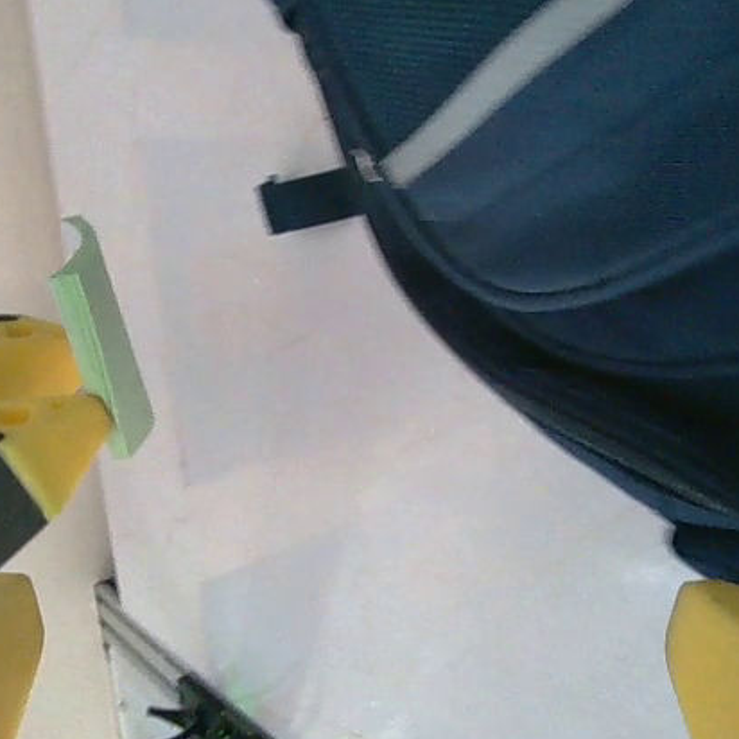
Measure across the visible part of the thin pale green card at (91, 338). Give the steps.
True span ≈ 1.7 cm
Edge pixels: (72, 345), (123, 329)
Span in the image = sqrt((123 - 72)^2 + (345 - 329)^2) = 53 px
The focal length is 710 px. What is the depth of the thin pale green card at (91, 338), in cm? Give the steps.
Distance = focal length * true span / span in the image = 710 * 1.7 / 53 = 22.8 cm
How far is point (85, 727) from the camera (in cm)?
80.4
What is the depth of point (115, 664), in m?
0.79
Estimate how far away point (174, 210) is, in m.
0.49
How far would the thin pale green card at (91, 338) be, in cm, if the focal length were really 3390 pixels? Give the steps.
Distance = focal length * true span / span in the image = 3390 * 1.7 / 53 = 108.7 cm
